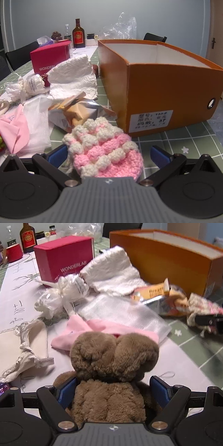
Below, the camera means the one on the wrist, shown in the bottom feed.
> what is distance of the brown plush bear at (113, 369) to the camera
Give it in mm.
126mm.
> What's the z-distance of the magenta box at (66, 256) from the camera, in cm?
30.9cm.
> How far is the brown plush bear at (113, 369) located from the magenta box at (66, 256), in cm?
28.8cm.
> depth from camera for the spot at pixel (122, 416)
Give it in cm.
10.7cm.
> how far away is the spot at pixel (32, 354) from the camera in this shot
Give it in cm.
19.4cm.
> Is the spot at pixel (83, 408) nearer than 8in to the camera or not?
Yep.
